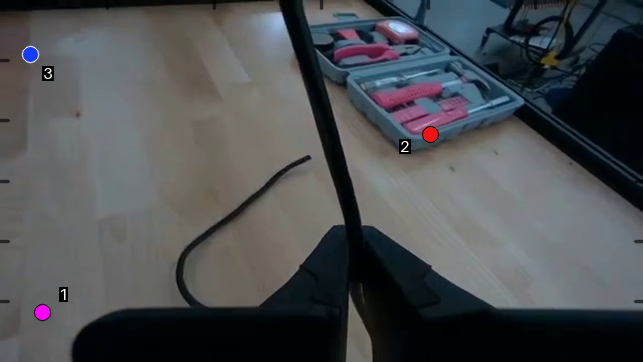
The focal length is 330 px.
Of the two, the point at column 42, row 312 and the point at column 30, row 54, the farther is the point at column 30, row 54.
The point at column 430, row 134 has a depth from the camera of 13.0 inches.
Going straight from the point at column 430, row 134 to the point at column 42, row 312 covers 13.2 inches.
